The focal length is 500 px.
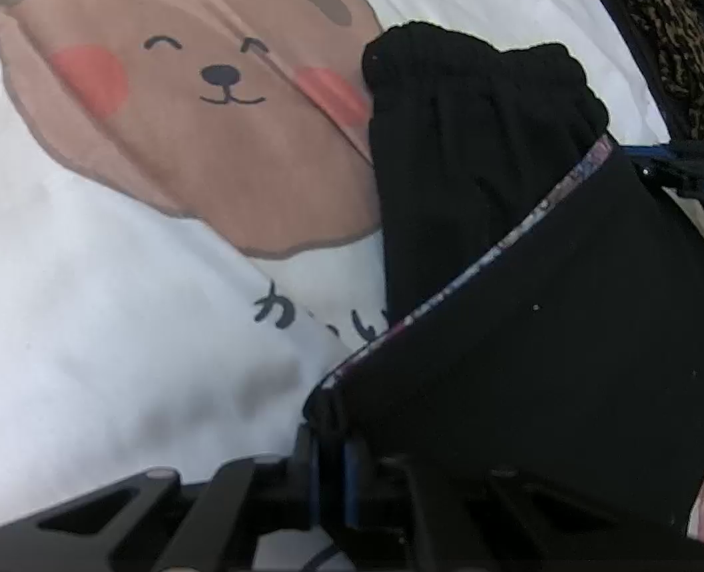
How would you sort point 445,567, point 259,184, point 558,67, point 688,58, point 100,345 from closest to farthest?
point 445,567
point 100,345
point 259,184
point 558,67
point 688,58

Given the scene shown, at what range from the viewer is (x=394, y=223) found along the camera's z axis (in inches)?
7.58

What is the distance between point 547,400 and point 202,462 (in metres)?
0.151

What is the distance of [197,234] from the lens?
154mm

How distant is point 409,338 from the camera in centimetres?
16.8

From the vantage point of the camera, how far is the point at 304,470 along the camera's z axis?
0.102 m

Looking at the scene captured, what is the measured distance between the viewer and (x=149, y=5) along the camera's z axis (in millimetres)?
176

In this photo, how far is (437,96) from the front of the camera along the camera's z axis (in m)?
0.207

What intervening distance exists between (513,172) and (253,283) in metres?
0.129

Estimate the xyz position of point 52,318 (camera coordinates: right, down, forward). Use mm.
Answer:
(-92, 9, 132)

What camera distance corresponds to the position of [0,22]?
13.6 cm

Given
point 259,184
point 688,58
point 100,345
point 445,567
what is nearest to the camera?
point 445,567

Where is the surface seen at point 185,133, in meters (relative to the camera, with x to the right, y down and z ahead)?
(-0.061, -0.058, 0.171)

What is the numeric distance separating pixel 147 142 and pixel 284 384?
9.9 centimetres

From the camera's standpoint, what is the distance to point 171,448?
0.139 meters

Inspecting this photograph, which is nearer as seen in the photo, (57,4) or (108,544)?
(108,544)

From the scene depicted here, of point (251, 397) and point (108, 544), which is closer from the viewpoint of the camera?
point (108, 544)

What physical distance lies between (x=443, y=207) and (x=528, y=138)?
66 millimetres

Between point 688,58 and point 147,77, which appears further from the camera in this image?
point 688,58

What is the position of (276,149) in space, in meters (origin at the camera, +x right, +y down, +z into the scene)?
(-0.029, -0.054, 0.189)

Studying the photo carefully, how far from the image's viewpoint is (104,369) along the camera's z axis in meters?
0.136

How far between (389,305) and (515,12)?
26.7 centimetres

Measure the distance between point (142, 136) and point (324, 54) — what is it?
99 mm
